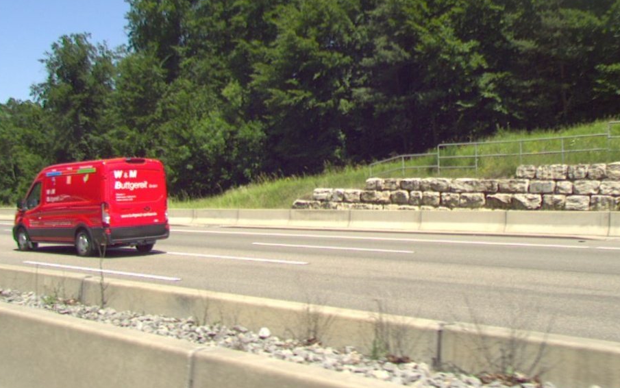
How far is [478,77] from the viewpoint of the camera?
120 ft

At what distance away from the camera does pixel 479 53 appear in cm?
3656

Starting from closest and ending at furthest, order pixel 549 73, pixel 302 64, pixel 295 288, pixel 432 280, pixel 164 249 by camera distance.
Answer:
pixel 295 288 → pixel 432 280 → pixel 164 249 → pixel 549 73 → pixel 302 64

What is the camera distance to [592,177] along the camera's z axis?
25700 mm

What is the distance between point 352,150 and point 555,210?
18.9 m

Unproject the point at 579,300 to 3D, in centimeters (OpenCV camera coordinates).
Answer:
(375, 144, 952)

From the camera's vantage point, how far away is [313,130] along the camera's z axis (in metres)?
45.2

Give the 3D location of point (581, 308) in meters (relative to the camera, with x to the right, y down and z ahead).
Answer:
(3.55, 1.45, 8.97)

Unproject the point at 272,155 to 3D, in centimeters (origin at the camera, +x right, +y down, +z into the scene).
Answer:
(-276, -274, 4994)

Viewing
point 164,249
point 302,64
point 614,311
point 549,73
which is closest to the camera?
point 614,311

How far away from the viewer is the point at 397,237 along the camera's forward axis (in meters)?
24.8

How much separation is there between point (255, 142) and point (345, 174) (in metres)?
12.8

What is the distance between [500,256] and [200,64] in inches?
2347

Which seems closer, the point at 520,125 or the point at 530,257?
the point at 530,257

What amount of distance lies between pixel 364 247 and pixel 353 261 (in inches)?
167

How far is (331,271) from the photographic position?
13649mm

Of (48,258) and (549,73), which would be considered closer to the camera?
(48,258)

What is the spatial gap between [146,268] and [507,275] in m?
7.61

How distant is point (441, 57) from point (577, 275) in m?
24.1

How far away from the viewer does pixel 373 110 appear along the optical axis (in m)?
43.5

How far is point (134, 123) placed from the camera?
64.7 meters

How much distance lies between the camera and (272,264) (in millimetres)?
15156
